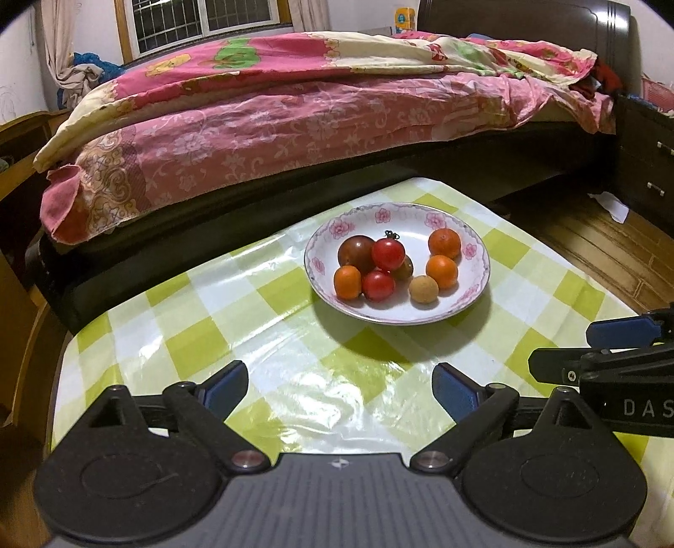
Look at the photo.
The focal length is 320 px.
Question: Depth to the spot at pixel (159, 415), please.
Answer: Approximately 8.1 cm

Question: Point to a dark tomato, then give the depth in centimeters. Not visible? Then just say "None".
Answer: (354, 251), 28.9 cm

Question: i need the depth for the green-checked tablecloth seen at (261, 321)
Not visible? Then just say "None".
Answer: Approximately 29.1 cm

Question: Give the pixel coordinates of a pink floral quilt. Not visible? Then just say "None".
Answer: (295, 110)

